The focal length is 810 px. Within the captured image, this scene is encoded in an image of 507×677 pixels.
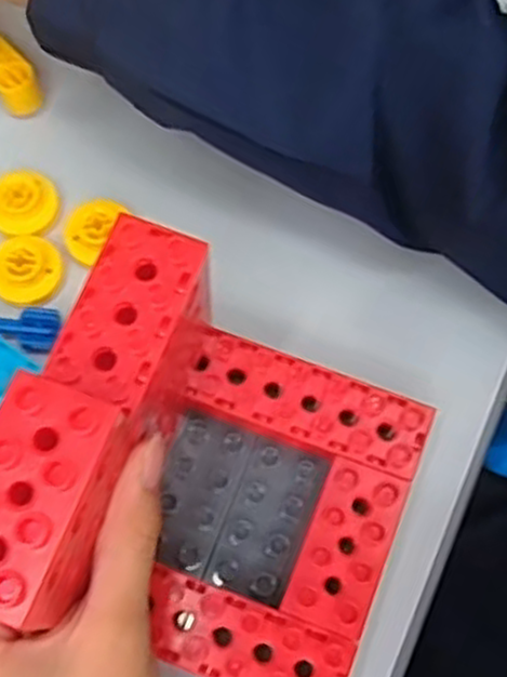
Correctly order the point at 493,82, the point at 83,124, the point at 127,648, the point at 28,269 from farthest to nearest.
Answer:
the point at 83,124, the point at 28,269, the point at 493,82, the point at 127,648

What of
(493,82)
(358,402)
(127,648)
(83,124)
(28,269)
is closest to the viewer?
(127,648)

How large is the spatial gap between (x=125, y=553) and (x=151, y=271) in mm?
88

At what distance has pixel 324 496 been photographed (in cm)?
31.2

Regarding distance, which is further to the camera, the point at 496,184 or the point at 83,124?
the point at 83,124

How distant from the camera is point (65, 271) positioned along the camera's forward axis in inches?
14.34

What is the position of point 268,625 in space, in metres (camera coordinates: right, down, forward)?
(0.006, 0.105, 0.291)

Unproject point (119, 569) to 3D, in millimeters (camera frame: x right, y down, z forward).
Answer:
(-41, 71, 245)

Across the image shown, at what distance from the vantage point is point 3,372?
0.342 metres

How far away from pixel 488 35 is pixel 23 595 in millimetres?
246

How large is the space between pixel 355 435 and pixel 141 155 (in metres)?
0.172

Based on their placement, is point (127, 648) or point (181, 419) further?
point (181, 419)

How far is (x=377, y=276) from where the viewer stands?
37.2 cm

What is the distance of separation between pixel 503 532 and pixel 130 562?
10.84 inches

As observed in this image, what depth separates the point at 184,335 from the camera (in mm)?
328

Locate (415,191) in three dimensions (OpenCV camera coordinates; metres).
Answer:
(0.061, -0.055, 0.312)

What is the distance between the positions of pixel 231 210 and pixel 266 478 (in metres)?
0.128

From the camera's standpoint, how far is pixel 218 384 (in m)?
0.321

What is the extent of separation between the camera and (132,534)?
248 millimetres

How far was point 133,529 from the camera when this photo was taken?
24.9 cm

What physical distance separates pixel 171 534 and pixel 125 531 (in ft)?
0.242

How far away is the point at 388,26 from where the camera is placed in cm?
29.9

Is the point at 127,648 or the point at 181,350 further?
the point at 181,350
